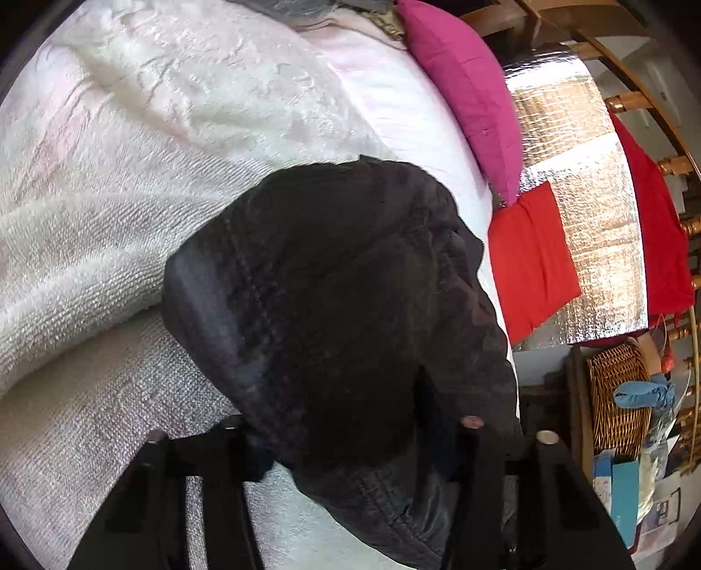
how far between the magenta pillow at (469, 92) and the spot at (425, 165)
Roughly 14.9 centimeters.

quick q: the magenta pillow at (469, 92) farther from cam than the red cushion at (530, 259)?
No.

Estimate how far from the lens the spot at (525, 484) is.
5.2 centimeters.

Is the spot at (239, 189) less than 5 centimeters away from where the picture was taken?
No.

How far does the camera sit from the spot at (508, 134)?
Approximately 29.4 centimeters.

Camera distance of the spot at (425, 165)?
Maybe 33.9 centimeters.

